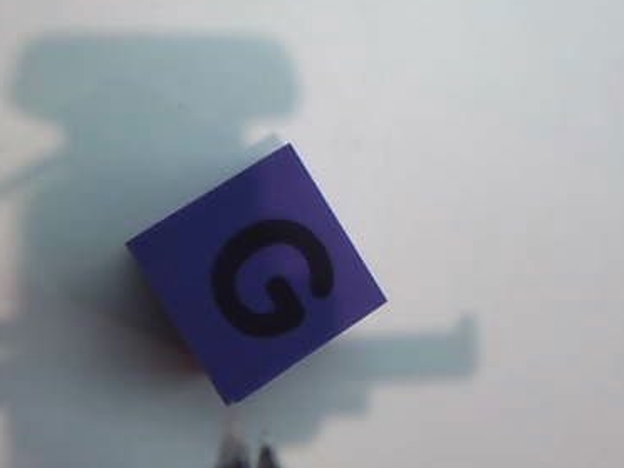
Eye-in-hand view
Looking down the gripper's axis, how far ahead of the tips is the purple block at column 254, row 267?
0.093 m
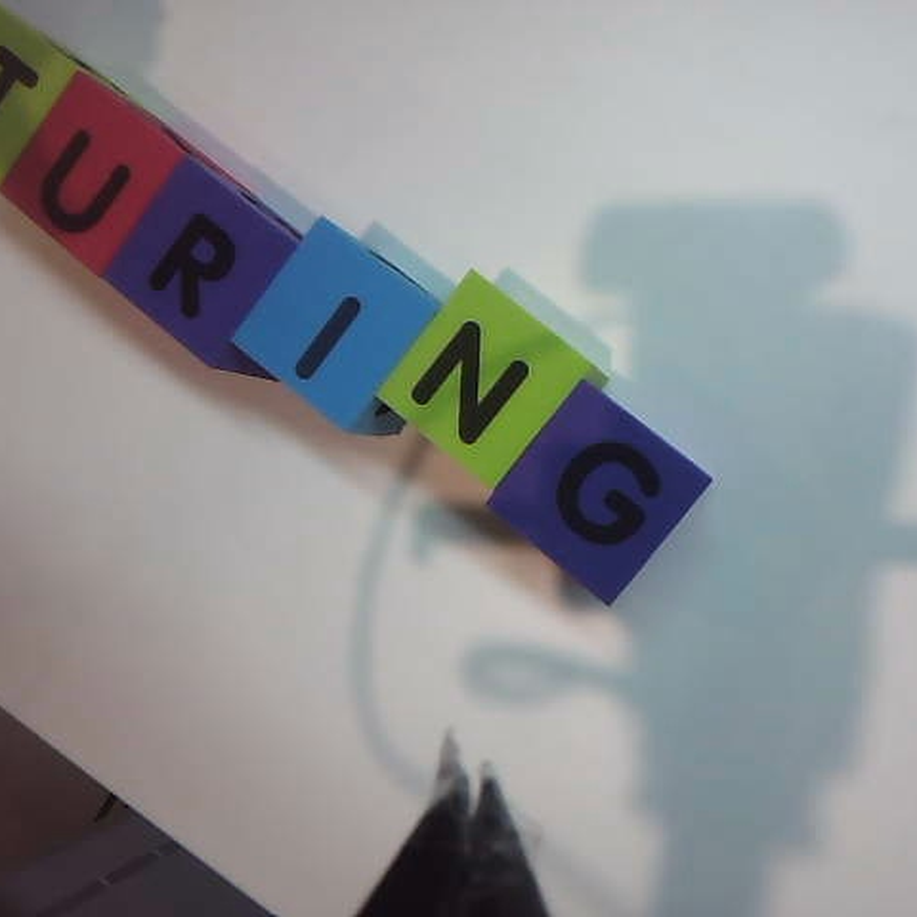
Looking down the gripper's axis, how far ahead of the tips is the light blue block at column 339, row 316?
0.196 m
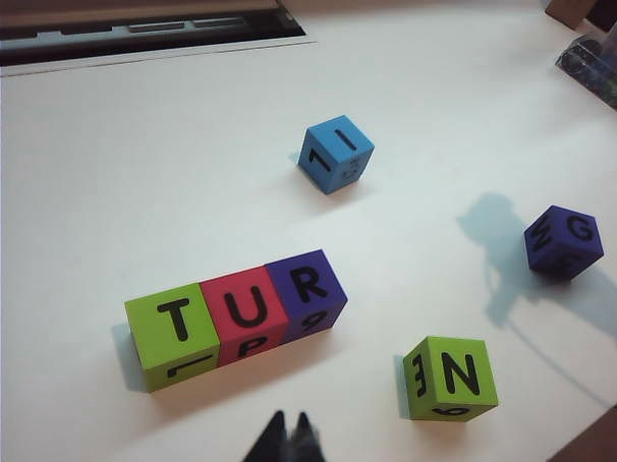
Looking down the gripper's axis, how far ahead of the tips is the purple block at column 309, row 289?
0.230 m
